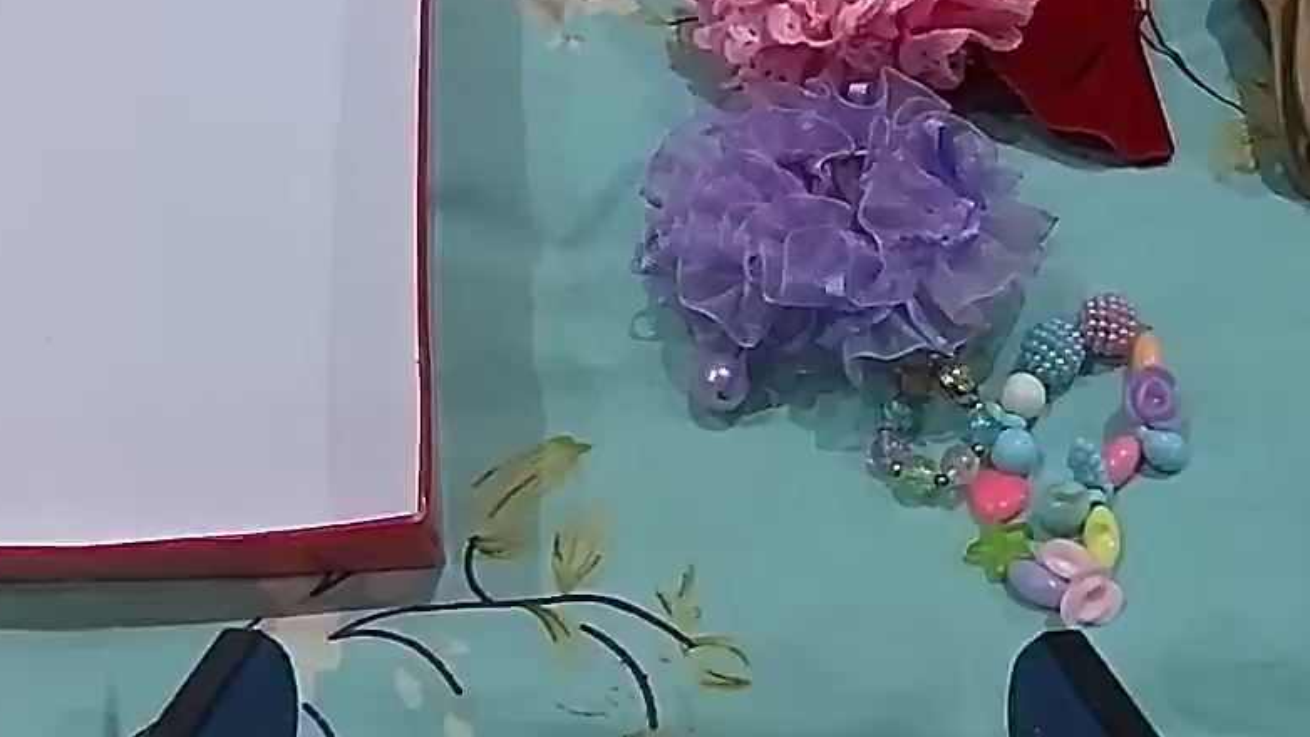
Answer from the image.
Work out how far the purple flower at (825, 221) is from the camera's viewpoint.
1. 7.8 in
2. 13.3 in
1
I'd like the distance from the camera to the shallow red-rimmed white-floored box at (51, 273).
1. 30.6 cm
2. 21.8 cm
2
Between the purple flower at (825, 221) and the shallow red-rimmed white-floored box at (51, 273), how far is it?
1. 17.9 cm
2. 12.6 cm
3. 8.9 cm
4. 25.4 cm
1
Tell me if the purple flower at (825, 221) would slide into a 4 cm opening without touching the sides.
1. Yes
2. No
2
